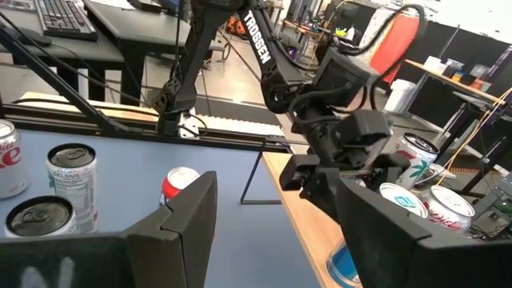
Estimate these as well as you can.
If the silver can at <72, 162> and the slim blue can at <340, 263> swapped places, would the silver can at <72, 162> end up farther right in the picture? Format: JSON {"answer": "yes"}
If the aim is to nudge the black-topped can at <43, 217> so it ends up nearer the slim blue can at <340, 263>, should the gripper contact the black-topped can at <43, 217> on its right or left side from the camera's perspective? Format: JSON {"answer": "left"}
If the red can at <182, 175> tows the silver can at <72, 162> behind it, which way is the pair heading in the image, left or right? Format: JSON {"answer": "right"}
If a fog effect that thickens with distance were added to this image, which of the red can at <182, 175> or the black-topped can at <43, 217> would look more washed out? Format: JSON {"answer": "the red can"}
